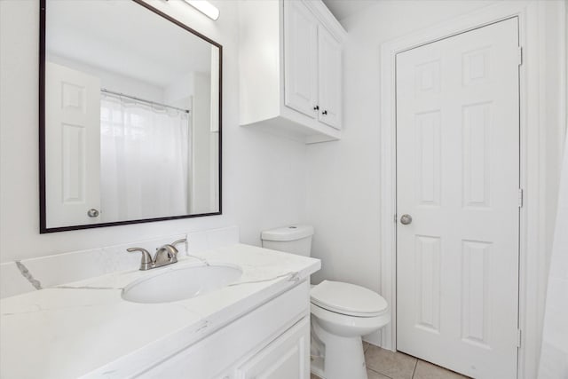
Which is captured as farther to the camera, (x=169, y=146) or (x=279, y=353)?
(x=169, y=146)

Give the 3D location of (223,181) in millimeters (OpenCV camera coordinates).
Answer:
(-332, -44, 1353)

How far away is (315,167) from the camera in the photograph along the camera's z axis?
6.56ft

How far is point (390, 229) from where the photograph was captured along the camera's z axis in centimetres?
166

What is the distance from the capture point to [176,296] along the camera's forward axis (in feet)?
3.16

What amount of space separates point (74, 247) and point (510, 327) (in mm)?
2072

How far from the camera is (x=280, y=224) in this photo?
69.1 inches

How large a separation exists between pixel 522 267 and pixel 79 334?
185 centimetres

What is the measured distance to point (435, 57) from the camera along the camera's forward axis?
1527 mm

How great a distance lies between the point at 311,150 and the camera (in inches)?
79.4

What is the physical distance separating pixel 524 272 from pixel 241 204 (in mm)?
1546

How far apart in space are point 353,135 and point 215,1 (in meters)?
1.18

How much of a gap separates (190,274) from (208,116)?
2.49ft

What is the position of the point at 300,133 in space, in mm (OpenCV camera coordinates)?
(120, -410, 1818)

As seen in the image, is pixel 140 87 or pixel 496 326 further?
pixel 496 326

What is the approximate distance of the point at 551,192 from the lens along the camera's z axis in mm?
1222

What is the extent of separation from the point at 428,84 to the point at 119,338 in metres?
1.88

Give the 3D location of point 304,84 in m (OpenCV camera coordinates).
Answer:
(0.12, -0.60, 1.42)

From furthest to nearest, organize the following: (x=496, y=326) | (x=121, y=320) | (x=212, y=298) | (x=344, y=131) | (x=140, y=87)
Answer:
1. (x=344, y=131)
2. (x=496, y=326)
3. (x=140, y=87)
4. (x=212, y=298)
5. (x=121, y=320)

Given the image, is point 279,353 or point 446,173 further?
point 446,173

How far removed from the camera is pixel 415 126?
5.22 feet

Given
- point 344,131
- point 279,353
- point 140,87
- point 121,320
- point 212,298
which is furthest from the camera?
point 344,131

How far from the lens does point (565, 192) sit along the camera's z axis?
1020mm
